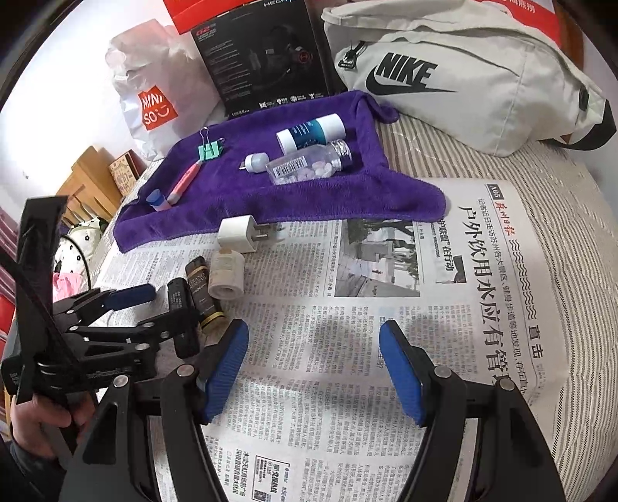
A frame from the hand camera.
> I need to know if pixel (x=145, y=209) is closer than 20 inches to the camera.
Yes
> Less than 4 inches between the lens and pixel (x=117, y=246)?
No
> Find the distance between pixel (x=339, y=394) and the camera.
Close to 4.8 inches.
> Estimate the distance between the camera and pixel (x=197, y=266).
Estimated at 7.9 inches.
> What distance separates pixel (x=481, y=188) from the camera?
I'd estimate 6.9 inches.
> From pixel (x=339, y=394), how far is pixel (x=259, y=414)?
My estimate is 2.1 inches.
